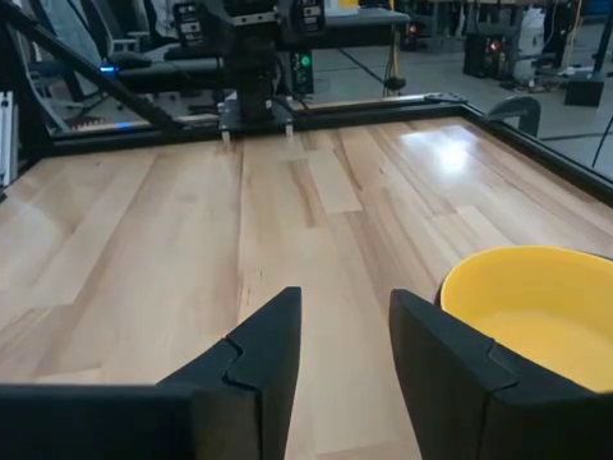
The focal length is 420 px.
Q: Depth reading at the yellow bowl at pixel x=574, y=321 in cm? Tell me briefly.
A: Looks like 25.2 cm.
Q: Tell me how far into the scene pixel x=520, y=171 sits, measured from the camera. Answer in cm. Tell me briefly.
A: I'd estimate 52.2 cm.
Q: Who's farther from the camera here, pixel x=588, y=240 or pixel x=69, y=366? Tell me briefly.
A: Pixel x=588, y=240, I'd say.
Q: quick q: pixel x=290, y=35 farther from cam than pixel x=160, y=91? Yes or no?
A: No
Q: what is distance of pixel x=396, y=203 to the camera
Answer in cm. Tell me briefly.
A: Estimated at 47.0 cm.
